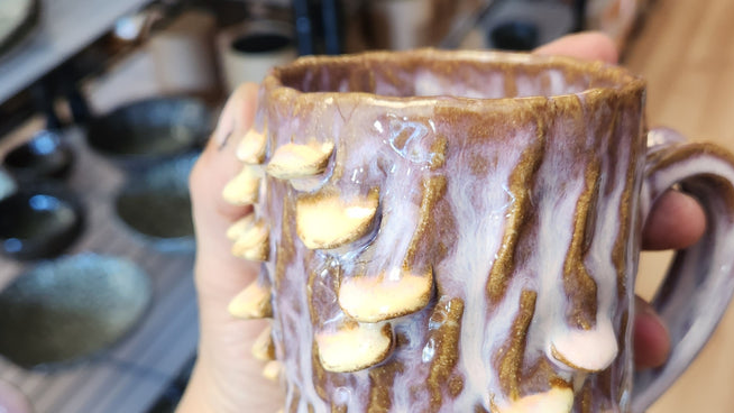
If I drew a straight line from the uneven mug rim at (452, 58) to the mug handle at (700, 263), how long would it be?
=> About 3.0 inches.
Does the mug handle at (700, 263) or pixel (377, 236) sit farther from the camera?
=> The mug handle at (700, 263).
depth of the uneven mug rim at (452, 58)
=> About 11.5 inches.
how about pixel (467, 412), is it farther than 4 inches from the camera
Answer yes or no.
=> Yes.
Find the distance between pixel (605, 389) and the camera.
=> About 10.1 inches.
